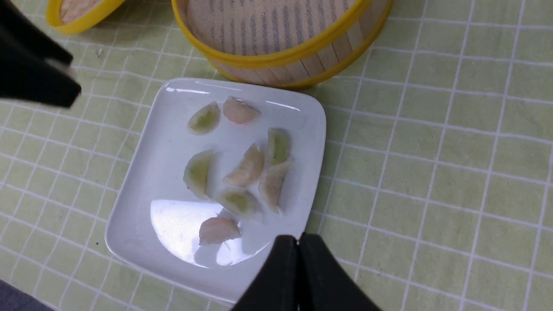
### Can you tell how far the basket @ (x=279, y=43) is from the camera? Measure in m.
roughly 0.457 m

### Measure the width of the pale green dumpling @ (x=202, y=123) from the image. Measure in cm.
roughly 2.9 cm

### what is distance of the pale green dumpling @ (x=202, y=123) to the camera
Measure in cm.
roughly 47.4 cm

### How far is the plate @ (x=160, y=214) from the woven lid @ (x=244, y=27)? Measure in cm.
roughly 24.8 cm

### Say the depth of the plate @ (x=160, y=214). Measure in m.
roughly 0.466 m

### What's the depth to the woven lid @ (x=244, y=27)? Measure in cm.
roughly 48.0 cm

